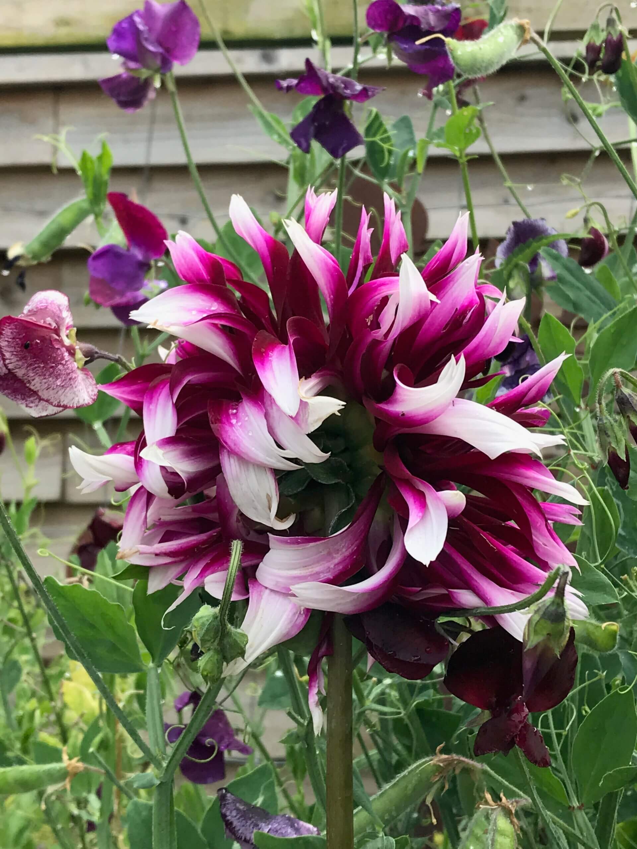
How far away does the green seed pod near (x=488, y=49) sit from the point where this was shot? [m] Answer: It's 0.487 m away.
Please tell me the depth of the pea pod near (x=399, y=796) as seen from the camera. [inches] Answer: Around 14.1 in.
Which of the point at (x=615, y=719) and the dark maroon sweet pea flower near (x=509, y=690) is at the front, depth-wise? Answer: The dark maroon sweet pea flower near (x=509, y=690) is the nearer one.
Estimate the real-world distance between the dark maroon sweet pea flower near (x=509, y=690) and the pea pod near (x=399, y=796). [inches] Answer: About 2.5 in apart.
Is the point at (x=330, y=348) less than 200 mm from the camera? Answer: No
